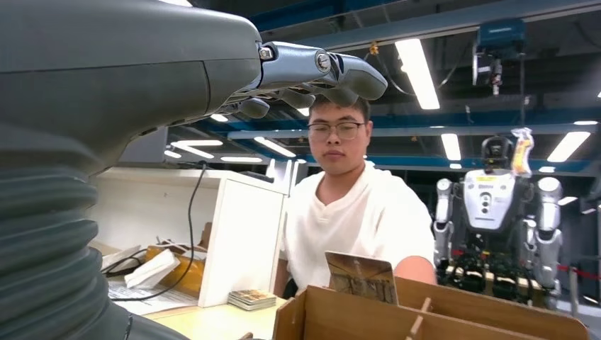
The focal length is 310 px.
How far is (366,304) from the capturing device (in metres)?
0.237

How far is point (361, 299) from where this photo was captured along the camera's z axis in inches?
9.40

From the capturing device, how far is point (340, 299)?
0.811 ft

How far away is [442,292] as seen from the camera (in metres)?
0.235

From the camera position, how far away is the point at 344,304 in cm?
24.6

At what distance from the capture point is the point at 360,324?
0.238 m

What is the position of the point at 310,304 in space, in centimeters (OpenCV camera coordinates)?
(0.7, 11.2, 25.9)

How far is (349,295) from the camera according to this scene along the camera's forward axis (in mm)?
244

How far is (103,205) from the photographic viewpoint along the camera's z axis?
1.103 m

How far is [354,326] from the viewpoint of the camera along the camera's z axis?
240 mm
